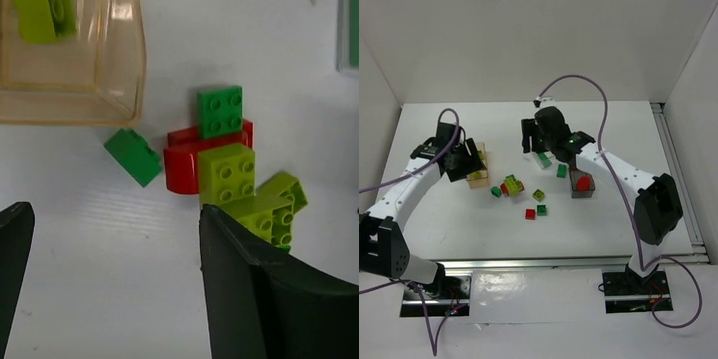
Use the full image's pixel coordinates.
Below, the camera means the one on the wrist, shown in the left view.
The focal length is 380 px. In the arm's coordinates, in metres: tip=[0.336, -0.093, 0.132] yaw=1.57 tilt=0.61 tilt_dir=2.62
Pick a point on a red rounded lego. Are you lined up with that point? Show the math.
Red rounded lego: at (185, 157)
Going straight down, the gripper lands at: (54, 132)
Offset right in the picture: about 0.079 m
Offset up in the picture: about -0.013 m
Picture right, in the arm's axes = (cos(yaw), sin(yaw)) = (cos(1.57), sin(1.57)) = (0.001, 1.000)
Picture up, in the arm's axes = (-sin(yaw), cos(yaw)) = (-1.000, 0.001)
Move = offset right * picture right + offset up * picture up = 0.079 * (0.001, 1.000) + (-0.013) * (-1.000, 0.001) = (0.013, 0.079) m
Target = tip + move = (0.336, -0.093) + (0.013, 0.079) = (0.349, -0.014) m
Distance to move = sqrt(0.013^2 + 0.079^2) = 0.080 m
Lined up (within 0.02 m)? 0.080 >= 0.02, so no
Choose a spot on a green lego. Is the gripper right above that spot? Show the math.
Green lego: at (220, 111)
Going straight down, the gripper lands at: (54, 132)
Offset right in the picture: about 0.112 m
Offset up in the picture: about 0.014 m
Picture right, in the arm's axes = (cos(yaw), sin(yaw)) = (cos(1.57), sin(1.57)) = (0.001, 1.000)
Picture up, in the arm's axes = (-sin(yaw), cos(yaw)) = (-1.000, 0.001)
Move = offset right * picture right + offset up * picture up = 0.112 * (0.001, 1.000) + 0.014 * (-1.000, 0.001) = (-0.014, 0.112) m
Target = tip + move = (0.336, -0.093) + (-0.014, 0.112) = (0.322, 0.019) m
Distance to move = sqrt((-0.014)^2 + 0.112^2) = 0.113 m
Lined up (within 0.02 m)? 0.113 >= 0.02, so no
